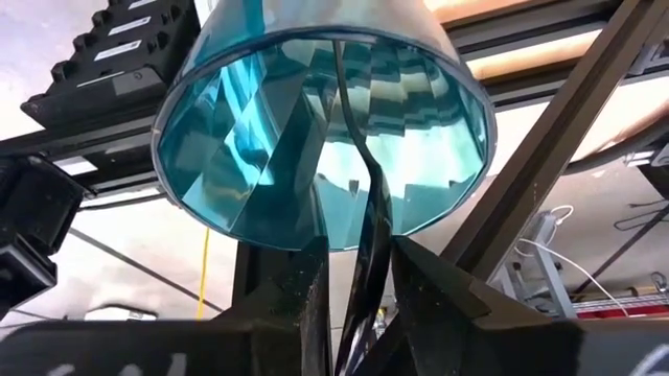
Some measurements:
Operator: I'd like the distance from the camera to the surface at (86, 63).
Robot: 11.0 inches
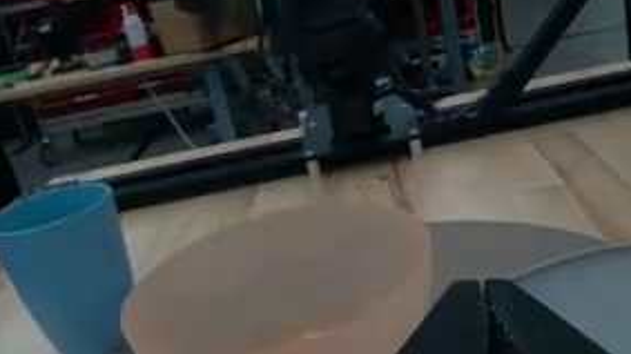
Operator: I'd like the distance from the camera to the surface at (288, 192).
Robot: 28.8 inches
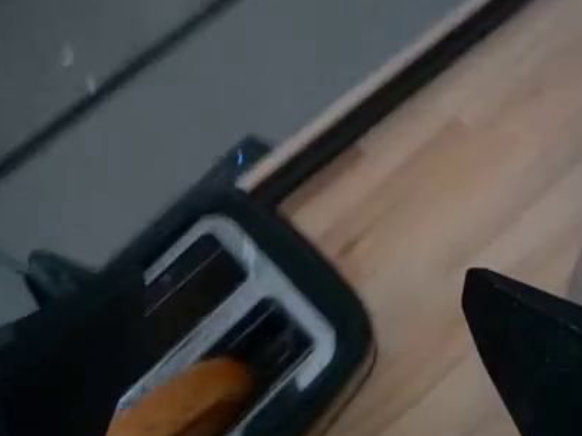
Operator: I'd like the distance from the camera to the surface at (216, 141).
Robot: 52.8 inches
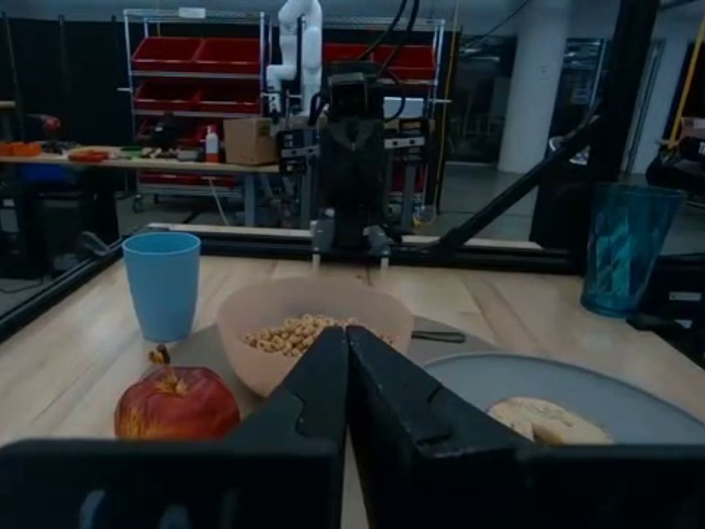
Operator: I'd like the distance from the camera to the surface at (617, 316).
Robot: 25.1 inches
